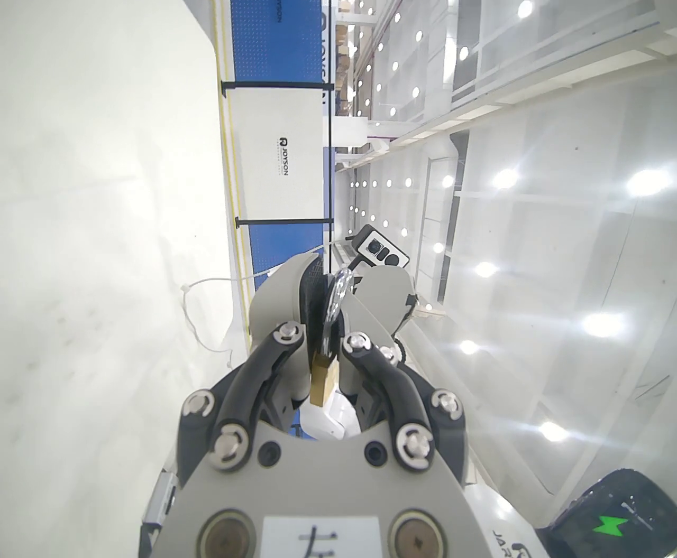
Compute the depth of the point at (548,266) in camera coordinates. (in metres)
5.548 metres.
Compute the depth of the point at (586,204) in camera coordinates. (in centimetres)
465.8 centimetres.
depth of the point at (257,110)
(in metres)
2.610 metres.
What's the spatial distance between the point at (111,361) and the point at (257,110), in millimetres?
3082 millimetres.
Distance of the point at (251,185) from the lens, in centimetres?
295.6 centimetres.
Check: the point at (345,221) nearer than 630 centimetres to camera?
No.
